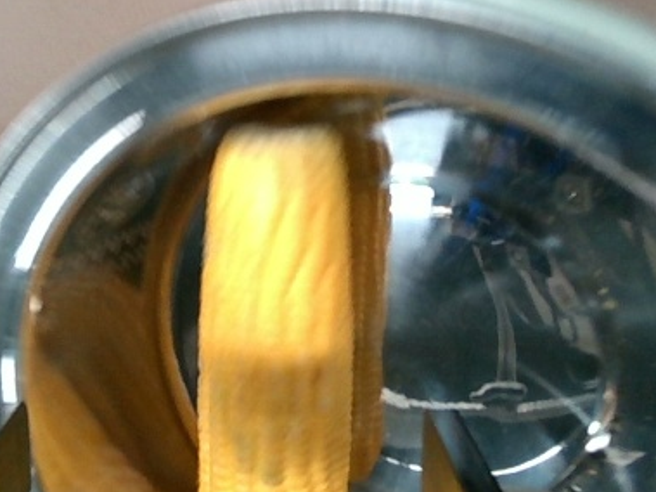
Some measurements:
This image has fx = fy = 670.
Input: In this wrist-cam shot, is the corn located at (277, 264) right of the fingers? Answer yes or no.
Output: Yes
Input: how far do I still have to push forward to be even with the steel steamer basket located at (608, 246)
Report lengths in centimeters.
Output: Around 7.4 cm forward.
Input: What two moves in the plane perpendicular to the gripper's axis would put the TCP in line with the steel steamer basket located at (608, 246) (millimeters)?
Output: It's 129 mm right and 27 mm up.
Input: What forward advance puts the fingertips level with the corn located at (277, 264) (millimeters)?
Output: 22 mm along the approach axis.
